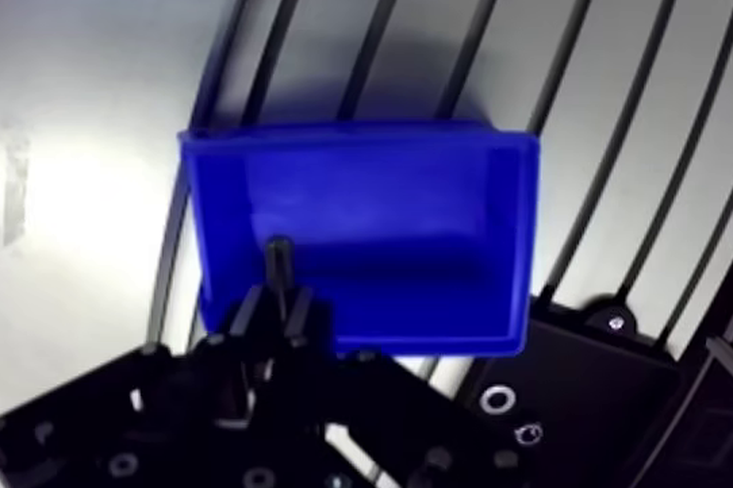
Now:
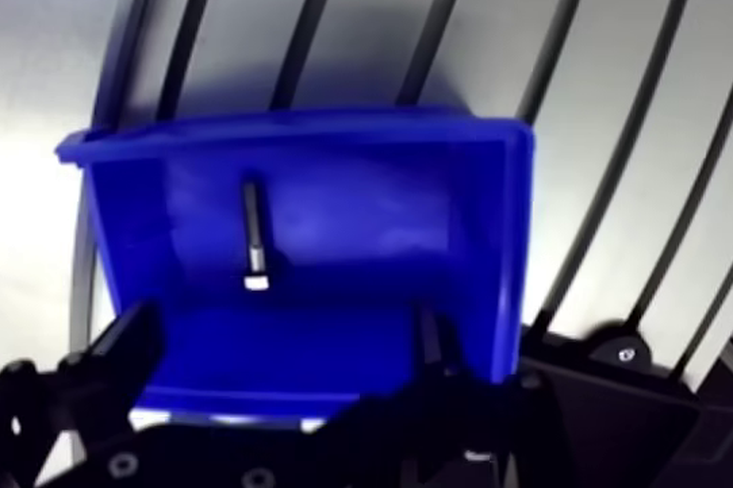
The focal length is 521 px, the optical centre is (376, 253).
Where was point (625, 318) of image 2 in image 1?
[614, 293]
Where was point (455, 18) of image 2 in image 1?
[480, 53]
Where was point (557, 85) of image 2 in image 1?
[558, 106]
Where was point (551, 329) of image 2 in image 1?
[554, 300]
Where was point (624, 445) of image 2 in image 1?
[616, 405]
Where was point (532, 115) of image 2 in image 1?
[539, 128]
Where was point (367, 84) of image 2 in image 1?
[412, 103]
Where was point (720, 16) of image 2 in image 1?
[691, 49]
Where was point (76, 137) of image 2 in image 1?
[185, 135]
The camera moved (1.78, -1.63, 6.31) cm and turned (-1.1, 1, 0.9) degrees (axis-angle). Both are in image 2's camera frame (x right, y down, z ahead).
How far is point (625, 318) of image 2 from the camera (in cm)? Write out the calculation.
Match in image 1: (614, 293)
Lens distortion: too large to triangulate
Depth ≈ 24.7 cm
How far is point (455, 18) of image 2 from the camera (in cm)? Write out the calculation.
Match in image 1: (480, 53)
Lens distortion: too large to triangulate
Depth ≈ 19.6 cm
